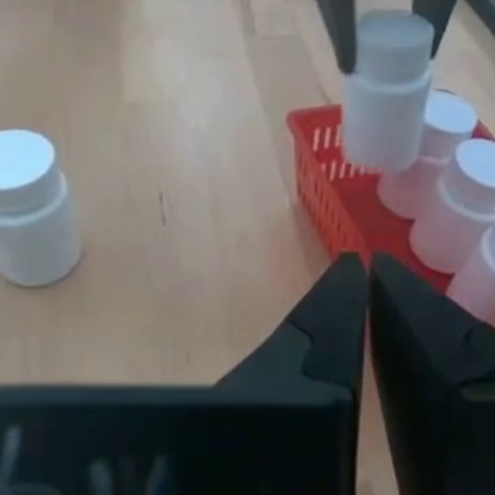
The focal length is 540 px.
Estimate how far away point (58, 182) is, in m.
0.233
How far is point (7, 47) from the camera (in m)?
0.379
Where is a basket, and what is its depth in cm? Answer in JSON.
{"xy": [321, 187], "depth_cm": 28.4}
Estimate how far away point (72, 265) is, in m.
0.265
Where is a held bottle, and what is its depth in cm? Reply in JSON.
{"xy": [388, 96], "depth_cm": 24.5}
